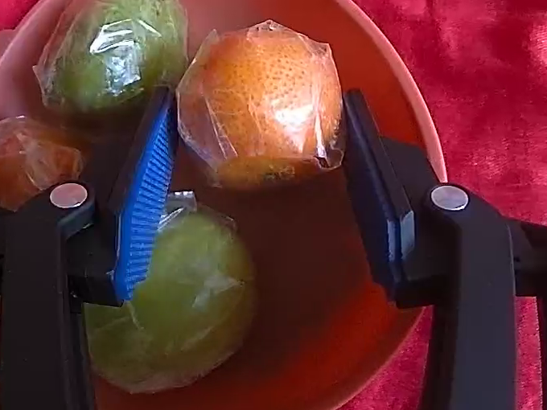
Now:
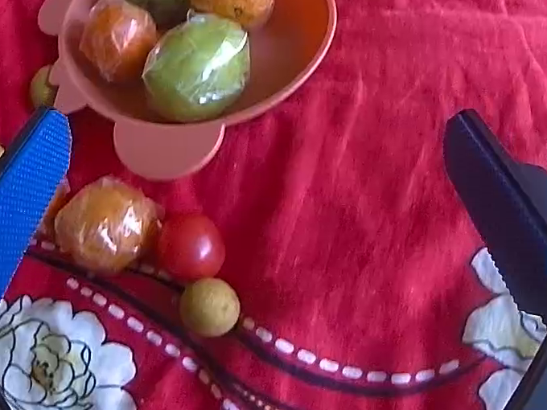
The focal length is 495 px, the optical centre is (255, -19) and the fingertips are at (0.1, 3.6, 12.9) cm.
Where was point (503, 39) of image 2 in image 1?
out of view
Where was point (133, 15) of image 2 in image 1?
[40, 175]
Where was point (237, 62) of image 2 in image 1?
[225, 315]
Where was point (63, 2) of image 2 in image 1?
out of view
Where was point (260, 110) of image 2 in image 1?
out of view
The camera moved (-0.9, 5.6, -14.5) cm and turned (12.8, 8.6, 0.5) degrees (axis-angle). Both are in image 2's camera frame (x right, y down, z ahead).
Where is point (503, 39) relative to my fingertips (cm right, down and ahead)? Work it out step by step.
Match in image 1: out of view, so can't triangulate
Estimated depth ≈ 21.3 cm
Right of the camera ≈ 11.8 cm
Down from the camera ≈ 2.8 cm
Offset = (right, down, depth) − fingertips = (11.8, 2.8, 21.3) − (0.1, 3.6, 12.9) = (11.7, -0.8, 8.4) cm
Would the fingertips close on that exact spot? no
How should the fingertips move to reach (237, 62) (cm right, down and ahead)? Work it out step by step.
Match in image 1: (225, 315)
Lens distortion: too large to triangulate
Estimated depth ≈ 21.1 cm
Right of the camera = (x − centre x) × depth / focal length = (237 − 255) × 21.1 / 495 = -0.8 cm
Down from the camera = (y − centre y) × depth / focal length = (62 − (-19)) × 21.1 / 495 = 3.5 cm
Offset = (right, down, depth) − fingertips = (-0.8, 3.5, 21.1) − (0.1, 3.6, 12.9) = (-0.9, -0.1, 8.2) cm
Would the fingertips close on that exact spot? no
